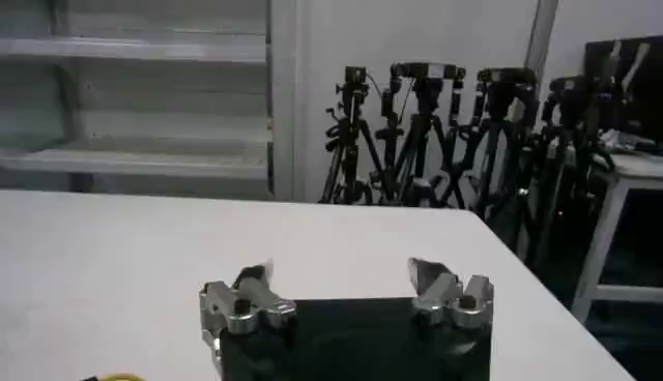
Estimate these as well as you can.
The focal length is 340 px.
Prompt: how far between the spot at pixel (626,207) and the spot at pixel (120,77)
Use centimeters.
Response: The 3D distance between the spot at pixel (626,207) and the spot at pixel (120,77) comes to 202.9 centimeters.

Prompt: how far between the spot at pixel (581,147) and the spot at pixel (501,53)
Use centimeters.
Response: The 3D distance between the spot at pixel (581,147) and the spot at pixel (501,53) comes to 66.5 centimeters.

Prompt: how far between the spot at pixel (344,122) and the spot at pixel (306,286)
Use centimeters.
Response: The 3D distance between the spot at pixel (344,122) and the spot at pixel (306,286) comes to 83.7 centimeters.

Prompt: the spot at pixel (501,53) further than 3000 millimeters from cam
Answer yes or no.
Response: no

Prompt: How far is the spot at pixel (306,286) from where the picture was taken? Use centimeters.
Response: The camera is separated from the spot at pixel (306,286) by 41.4 centimeters.

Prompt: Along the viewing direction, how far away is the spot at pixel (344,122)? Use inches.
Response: The range from the camera to the spot at pixel (344,122) is 45.9 inches.

